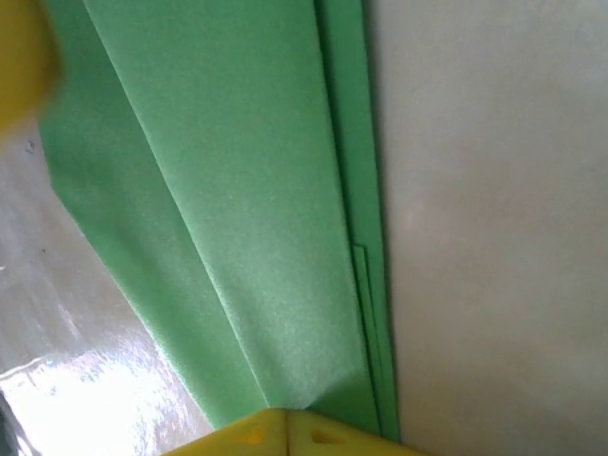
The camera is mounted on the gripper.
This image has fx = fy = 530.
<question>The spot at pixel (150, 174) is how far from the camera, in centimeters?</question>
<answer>Around 10.1 centimeters.</answer>
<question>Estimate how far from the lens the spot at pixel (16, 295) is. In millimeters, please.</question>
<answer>Around 194 millimeters.</answer>
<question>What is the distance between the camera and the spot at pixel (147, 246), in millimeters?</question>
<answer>Around 111 millimeters.</answer>
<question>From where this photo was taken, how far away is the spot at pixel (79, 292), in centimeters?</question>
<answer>Around 14.7 centimeters.</answer>
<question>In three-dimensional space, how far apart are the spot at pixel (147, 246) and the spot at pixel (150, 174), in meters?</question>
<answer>Around 0.018 meters.</answer>
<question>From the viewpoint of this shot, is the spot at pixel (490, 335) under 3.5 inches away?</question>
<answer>Yes.</answer>
